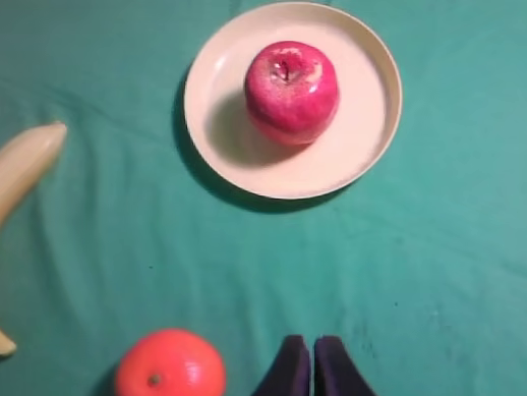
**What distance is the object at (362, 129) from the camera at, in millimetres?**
Roughly 440 millimetres.

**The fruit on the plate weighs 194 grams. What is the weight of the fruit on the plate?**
194 grams

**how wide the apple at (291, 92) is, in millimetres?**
Roughly 70 millimetres.

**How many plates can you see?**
One

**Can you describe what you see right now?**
I see a shiny reddish-pink fruit on a pale round plate, with a rounded red object and a pale yellow curved object nearby on a green cloth, and my dark gripper at the bottom edge.

